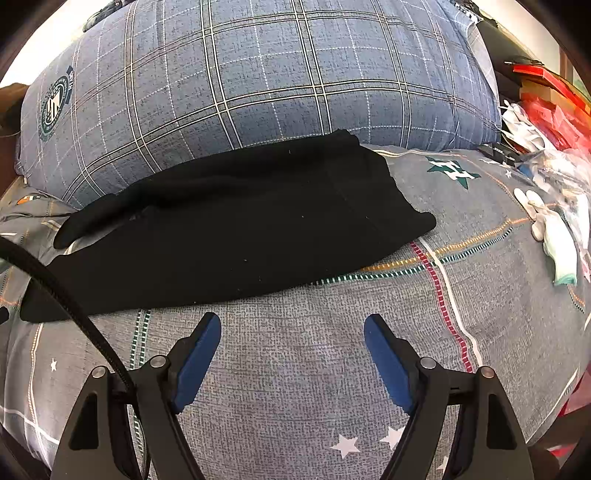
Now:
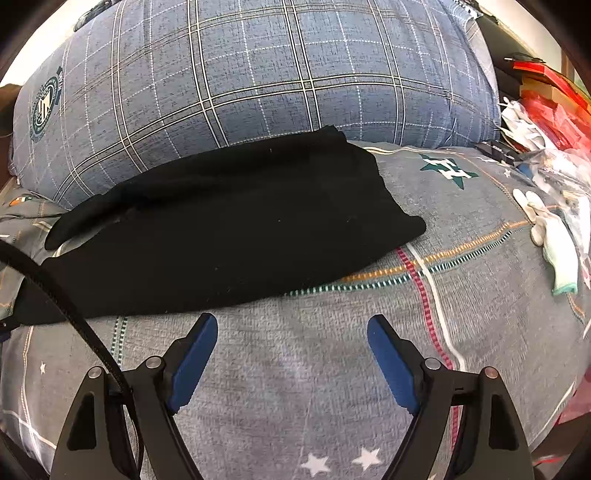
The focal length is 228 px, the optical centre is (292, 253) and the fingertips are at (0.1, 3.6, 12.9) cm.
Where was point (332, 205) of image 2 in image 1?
[349, 203]
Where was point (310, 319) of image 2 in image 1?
[336, 305]
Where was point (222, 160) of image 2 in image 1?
[237, 161]
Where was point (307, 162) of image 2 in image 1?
[321, 164]
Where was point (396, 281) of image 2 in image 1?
[412, 271]
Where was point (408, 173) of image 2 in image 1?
[416, 175]
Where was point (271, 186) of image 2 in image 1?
[290, 185]
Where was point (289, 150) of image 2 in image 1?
[304, 152]
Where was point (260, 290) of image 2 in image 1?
[282, 283]
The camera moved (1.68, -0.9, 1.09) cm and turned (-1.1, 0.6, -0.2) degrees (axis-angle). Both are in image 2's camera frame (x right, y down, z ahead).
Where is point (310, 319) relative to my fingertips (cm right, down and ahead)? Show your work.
In image 1: (336, 305)
Lens distortion: small
Without the rotation = (336, 305) rotated by (1.1, -0.6, 0.2) degrees = (333, 300)
Parallax in x = 333 - 310 = 23 px
Pixels from centre = 333 - 292 = 41 px
Depth = (focal length * move right - pixels from centre * move ahead) / parallax = (228 * 1.68 - 41 * 1.09) / 23 = (383.04 - 44.69) / 23 = 338.35 / 23 = 14.7 cm
Right of the camera ~ 1.2 cm
Down from the camera ~ 4.4 cm
From the fingertips = (right, down, depth) - fingertips = (1.2, 4.4, 14.7) - (0.1, 3.6, 12.9) = (1.1, 0.8, 1.8) cm
Between the fingers? no
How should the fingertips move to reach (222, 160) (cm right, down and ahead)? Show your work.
In image 1: (237, 161)
Lens distortion: too large to triangulate
Depth by eye ~ 21.9 cm
Right of the camera ~ -7.4 cm
Down from the camera ~ -10.0 cm
From the fingertips = (right, down, depth) - fingertips = (-7.4, -10.0, 21.9) - (0.1, 3.6, 12.9) = (-7.5, -13.6, 9.0) cm
Between the fingers? no
